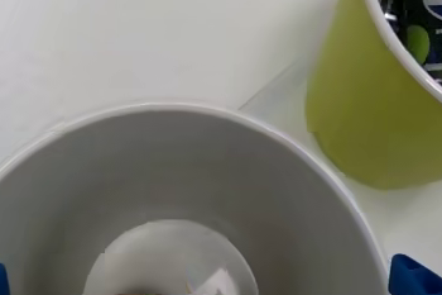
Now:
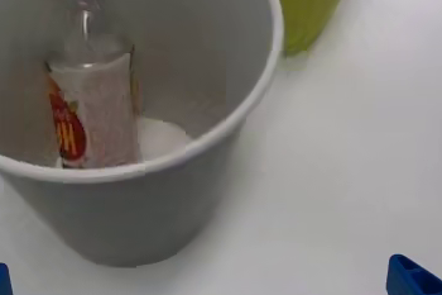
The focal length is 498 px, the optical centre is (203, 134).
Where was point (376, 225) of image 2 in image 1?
out of view
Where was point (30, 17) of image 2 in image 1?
[102, 187]
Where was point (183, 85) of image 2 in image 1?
[261, 253]
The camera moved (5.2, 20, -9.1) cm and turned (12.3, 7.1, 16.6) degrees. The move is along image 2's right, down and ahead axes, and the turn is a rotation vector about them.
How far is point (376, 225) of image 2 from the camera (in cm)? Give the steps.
Match in image 1: out of view, so can't triangulate
Estimated depth ≈ 45.4 cm
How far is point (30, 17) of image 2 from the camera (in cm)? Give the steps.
Match in image 1: (102, 187)
Lens distortion: small
Corrected for the turn = (102, 187) rotated by (-12.3, -7.1, -16.6) degrees = (67, 341)
Disparity in y = 341 − 17 = 324 px
Pixels from centre = 341 − 134 = 207 px
Depth = (focal length × move down − pixels from centre × move ahead) / disparity = (498 × 20 − 207 × (-9.1)) / 324 = (9960 − (-1883.7)) / 324 = 11843.7 / 324 = 36.6 cm
